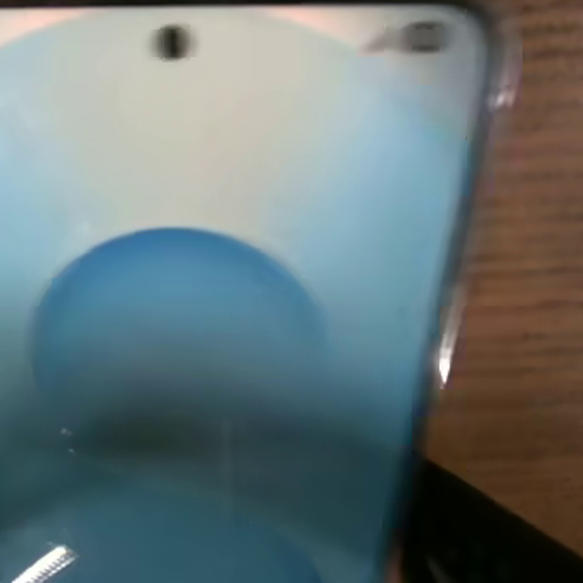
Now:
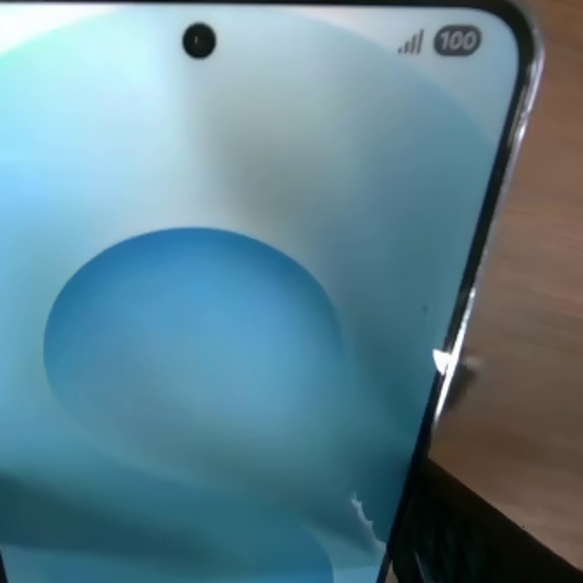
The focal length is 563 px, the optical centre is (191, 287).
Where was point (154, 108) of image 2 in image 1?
moved
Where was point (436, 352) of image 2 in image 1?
moved
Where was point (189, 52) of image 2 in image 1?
moved
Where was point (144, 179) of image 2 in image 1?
moved
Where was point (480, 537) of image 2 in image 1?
on the gripper
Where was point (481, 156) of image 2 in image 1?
moved
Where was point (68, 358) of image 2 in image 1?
moved
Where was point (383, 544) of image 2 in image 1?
moved
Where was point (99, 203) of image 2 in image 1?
moved
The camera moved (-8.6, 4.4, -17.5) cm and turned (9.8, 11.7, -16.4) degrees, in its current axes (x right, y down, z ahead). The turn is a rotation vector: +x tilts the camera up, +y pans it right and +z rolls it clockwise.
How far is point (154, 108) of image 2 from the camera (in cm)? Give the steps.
Same point in image 1: it moved, so can't triangulate
Estimated depth ≈ 6.3 cm
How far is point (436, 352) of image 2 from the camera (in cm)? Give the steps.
Same point in image 1: it moved, so can't triangulate
Estimated depth ≈ 7.6 cm
